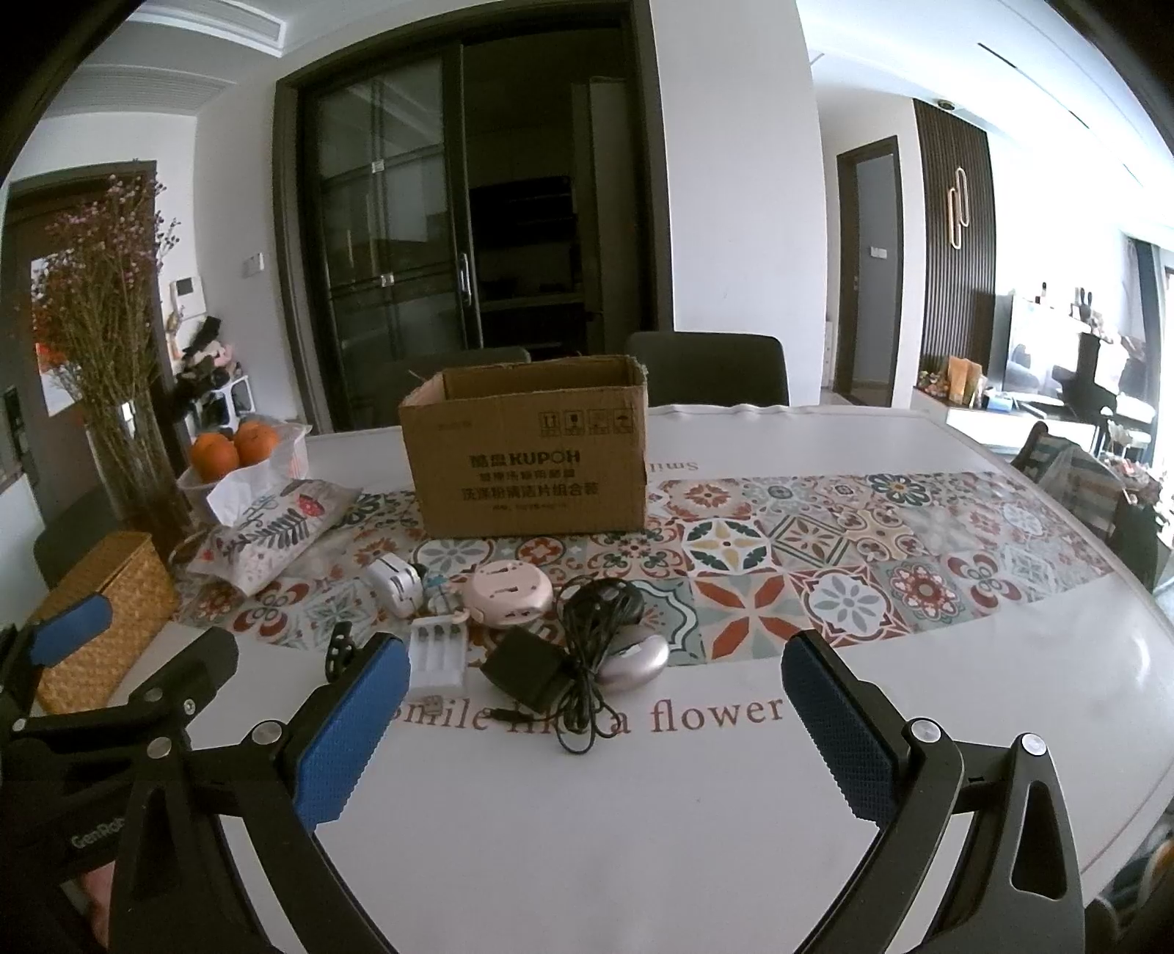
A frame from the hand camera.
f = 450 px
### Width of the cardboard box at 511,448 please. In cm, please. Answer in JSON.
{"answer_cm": 21.9}

